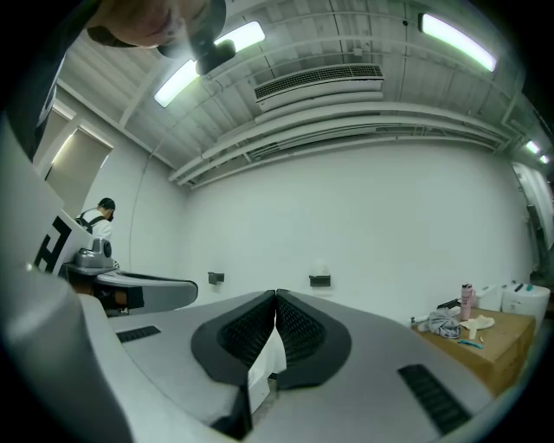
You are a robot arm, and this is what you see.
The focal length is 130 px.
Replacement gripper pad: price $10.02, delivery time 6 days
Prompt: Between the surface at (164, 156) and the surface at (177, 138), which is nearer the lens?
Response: The surface at (177, 138)

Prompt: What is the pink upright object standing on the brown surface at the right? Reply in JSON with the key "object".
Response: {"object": "bottle"}

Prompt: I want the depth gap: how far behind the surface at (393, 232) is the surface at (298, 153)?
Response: 59 cm

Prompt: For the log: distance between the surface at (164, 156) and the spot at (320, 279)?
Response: 304 cm

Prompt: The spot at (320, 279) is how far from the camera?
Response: 98 cm

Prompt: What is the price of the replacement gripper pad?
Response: $10.02

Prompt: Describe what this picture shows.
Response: A wide fisheye view from a gripper shows a white-walled room with ceiling lights and exposed pipes, a person in a dark cap at the left, and a brown surface holding a pink bottle, a cloth and other items at the right.

